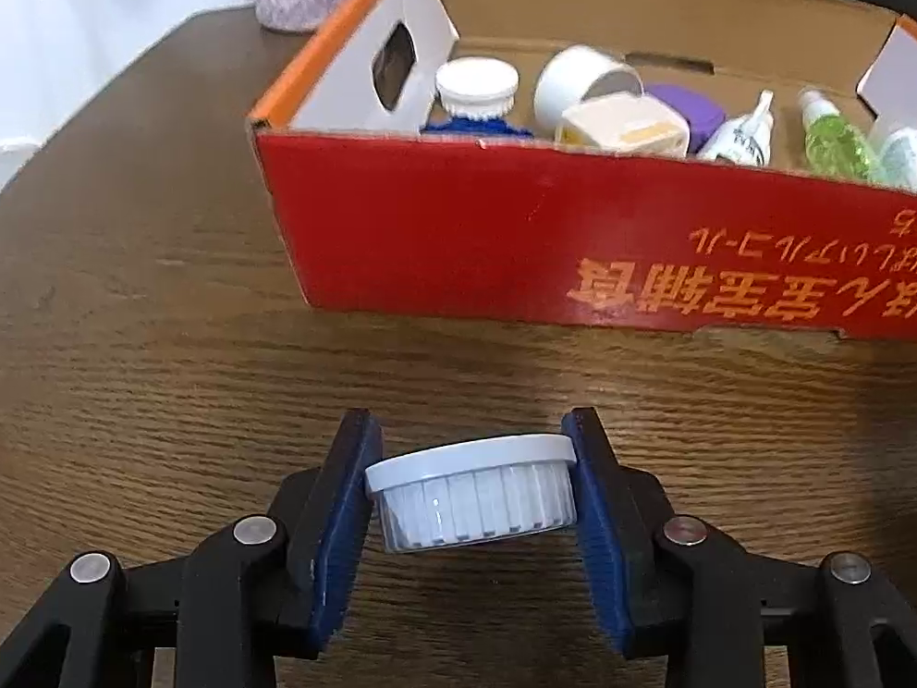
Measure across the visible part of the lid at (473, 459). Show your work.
True size: about 3.8 cm
Edge pixels: (365, 477), (572, 444)
Size in pixels = sqrt((572 - 365)^2 + (477 - 444)^2) = 210 px
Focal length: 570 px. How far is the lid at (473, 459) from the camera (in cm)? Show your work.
Distance from the camera = focal length * true size / size in pixels = 570 * 3.8 / 210 = 10.3 cm
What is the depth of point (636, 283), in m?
0.160
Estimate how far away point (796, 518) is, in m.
0.130
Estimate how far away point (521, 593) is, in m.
0.122
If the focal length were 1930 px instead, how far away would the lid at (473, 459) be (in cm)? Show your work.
Distance from the camera = focal length * true size / size in pixels = 1930 * 3.8 / 210 = 34.9 cm
